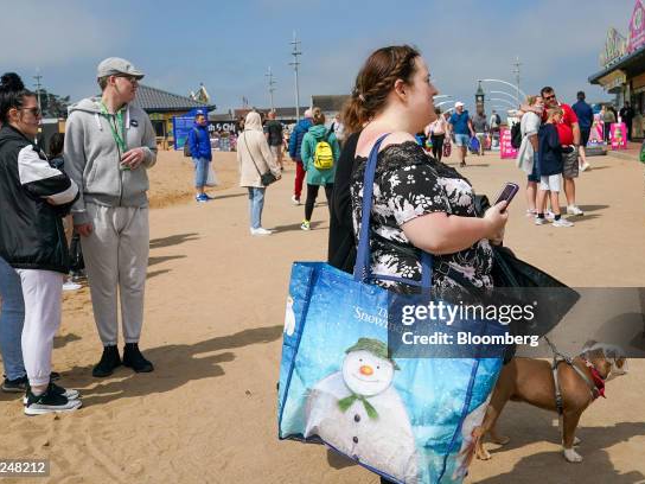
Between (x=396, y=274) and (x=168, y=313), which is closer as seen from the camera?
(x=396, y=274)

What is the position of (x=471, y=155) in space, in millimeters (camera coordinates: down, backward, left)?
(-3340, -28547, -5781)

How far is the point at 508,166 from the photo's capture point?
72.3 ft

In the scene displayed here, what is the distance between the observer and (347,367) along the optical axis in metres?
2.35

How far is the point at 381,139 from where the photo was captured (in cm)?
239

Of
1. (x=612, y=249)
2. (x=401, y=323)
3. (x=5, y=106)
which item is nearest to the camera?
(x=401, y=323)

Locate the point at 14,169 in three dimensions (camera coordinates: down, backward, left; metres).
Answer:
(-0.41, -4.12, 1.73)

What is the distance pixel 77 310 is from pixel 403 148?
5.72 m

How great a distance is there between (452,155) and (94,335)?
997 inches

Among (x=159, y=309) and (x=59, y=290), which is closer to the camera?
(x=59, y=290)

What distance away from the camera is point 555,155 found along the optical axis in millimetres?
10172

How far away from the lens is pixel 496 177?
59.7 feet

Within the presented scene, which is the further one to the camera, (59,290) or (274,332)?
(274,332)

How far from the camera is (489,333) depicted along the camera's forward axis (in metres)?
2.22

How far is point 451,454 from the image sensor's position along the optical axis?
2270 mm

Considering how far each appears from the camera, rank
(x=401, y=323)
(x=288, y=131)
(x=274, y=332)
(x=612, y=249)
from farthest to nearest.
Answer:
1. (x=288, y=131)
2. (x=612, y=249)
3. (x=274, y=332)
4. (x=401, y=323)

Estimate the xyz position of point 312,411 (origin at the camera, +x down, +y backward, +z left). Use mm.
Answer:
(568, -2471, 34)

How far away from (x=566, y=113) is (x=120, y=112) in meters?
7.62

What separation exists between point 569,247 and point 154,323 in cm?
506

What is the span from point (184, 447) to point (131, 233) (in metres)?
1.60

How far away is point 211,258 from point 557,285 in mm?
7530

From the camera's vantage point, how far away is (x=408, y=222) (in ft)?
7.40

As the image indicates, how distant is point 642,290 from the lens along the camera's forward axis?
6.47m
